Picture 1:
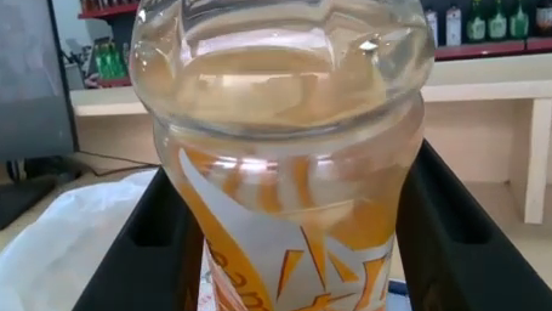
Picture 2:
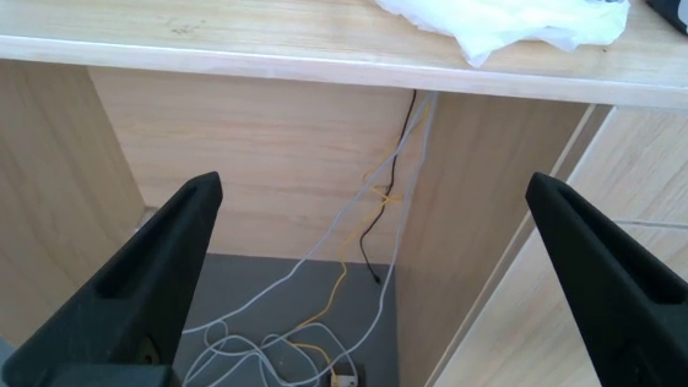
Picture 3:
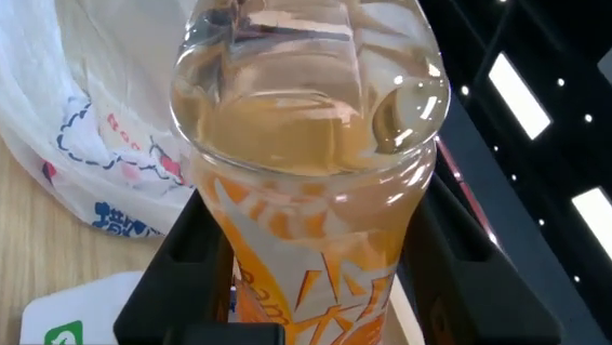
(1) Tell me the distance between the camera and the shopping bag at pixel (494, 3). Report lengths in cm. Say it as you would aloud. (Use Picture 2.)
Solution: twenty-nine centimetres
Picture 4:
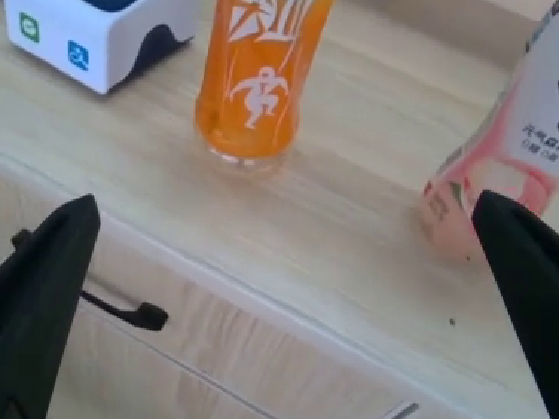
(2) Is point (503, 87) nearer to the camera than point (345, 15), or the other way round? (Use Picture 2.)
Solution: point (503, 87)
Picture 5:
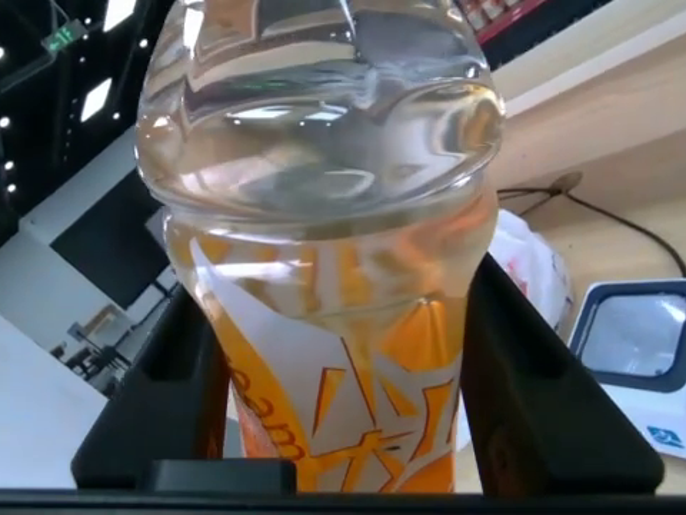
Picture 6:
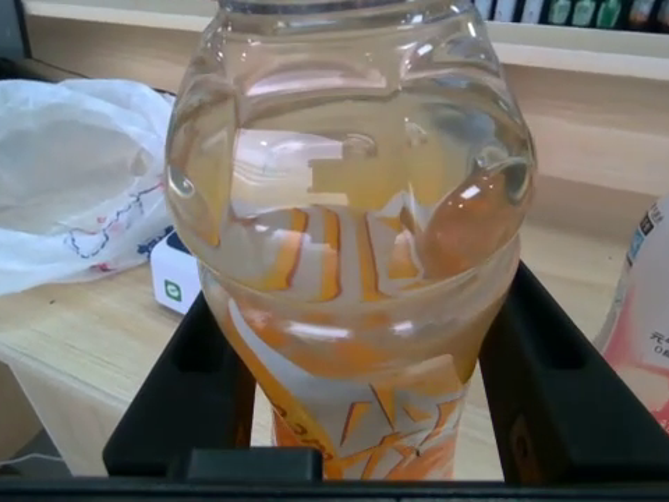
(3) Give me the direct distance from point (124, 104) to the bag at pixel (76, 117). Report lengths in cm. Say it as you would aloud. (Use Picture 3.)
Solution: fourteen centimetres
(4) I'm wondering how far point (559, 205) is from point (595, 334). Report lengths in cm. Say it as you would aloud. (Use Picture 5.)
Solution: thirty-three centimetres
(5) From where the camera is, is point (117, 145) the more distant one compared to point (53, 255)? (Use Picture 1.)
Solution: yes
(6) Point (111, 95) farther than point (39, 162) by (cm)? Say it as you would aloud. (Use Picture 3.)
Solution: thirteen centimetres
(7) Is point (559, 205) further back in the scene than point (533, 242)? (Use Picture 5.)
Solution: yes
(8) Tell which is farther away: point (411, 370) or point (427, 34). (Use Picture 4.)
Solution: point (427, 34)
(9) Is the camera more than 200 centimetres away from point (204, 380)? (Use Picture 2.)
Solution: no
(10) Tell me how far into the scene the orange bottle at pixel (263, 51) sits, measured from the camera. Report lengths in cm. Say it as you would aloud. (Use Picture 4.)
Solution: twenty-six centimetres
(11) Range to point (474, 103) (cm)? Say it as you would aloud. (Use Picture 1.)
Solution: fifty-four centimetres
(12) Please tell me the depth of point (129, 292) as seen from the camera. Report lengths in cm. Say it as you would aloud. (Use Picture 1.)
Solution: seven centimetres
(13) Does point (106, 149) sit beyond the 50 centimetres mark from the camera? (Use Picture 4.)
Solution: no
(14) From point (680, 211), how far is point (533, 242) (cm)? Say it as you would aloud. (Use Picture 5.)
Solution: fifteen centimetres
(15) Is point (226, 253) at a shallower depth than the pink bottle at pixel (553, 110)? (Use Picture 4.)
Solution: no
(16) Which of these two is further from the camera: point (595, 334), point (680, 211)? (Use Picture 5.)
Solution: point (680, 211)
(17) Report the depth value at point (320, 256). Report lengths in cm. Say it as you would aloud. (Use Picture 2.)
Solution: one hundred twenty-nine centimetres
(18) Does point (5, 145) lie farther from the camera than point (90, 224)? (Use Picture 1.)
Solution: yes
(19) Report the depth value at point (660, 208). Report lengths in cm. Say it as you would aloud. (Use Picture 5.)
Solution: fifty-four centimetres
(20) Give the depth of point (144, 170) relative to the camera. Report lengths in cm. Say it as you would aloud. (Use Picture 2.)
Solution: one hundred eight centimetres
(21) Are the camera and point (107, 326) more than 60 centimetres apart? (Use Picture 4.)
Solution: no
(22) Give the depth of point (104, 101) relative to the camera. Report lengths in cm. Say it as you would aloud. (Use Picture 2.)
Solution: ninety-three centimetres
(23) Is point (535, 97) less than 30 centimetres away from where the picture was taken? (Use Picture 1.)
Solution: no
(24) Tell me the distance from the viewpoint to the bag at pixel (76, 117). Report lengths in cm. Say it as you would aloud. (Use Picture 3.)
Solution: nineteen centimetres
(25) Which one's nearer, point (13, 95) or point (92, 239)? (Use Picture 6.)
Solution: point (92, 239)
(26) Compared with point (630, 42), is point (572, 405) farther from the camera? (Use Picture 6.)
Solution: no
